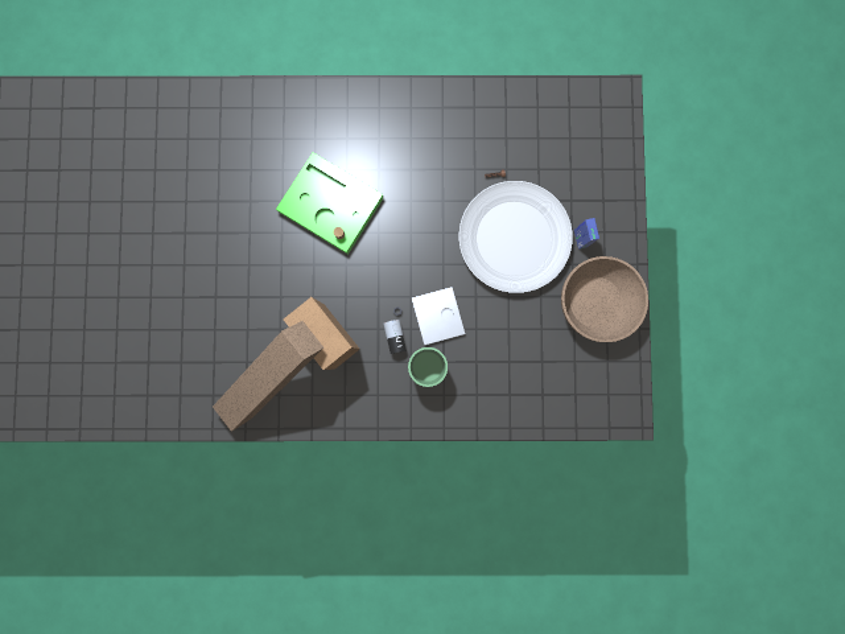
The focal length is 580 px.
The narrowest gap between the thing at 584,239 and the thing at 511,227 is 0.9 centimetres.
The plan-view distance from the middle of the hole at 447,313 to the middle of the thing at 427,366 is 8.9 centimetres.
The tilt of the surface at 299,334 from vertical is 36°.
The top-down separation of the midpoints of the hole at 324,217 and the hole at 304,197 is 4.6 centimetres.
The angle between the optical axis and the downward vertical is 4°.
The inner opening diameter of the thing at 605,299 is 12.4 centimetres.
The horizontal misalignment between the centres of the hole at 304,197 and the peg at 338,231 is 8.2 centimetres.
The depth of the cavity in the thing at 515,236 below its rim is 1.6 centimetres.
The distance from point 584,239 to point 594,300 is 10.2 centimetres.
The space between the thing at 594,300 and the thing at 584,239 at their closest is 2.4 centimetres.
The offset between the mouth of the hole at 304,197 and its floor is 0.7 centimetres.
